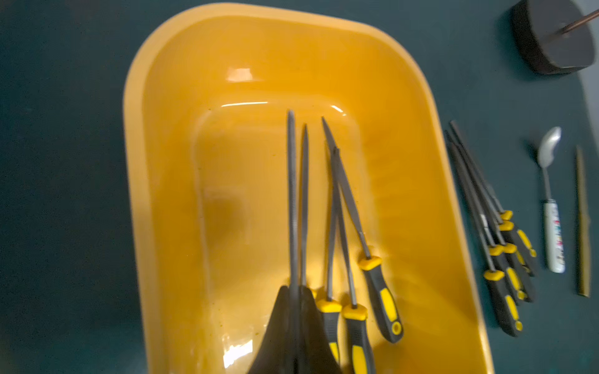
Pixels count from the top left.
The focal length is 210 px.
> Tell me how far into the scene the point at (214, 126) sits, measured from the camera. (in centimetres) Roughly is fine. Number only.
15
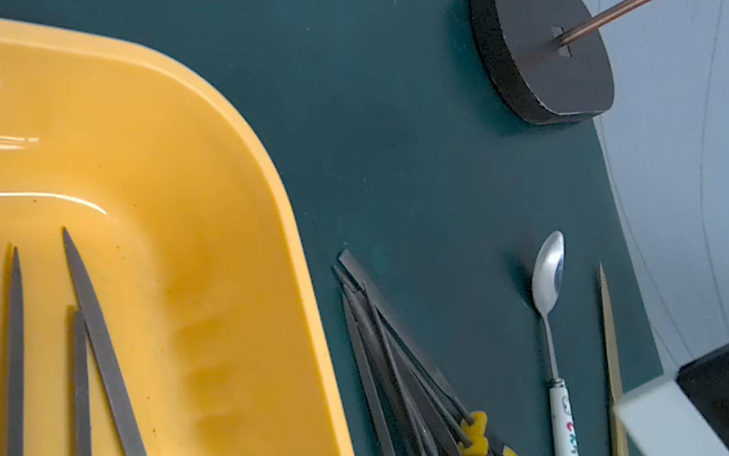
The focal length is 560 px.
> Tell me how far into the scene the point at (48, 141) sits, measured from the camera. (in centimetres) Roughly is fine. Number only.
15
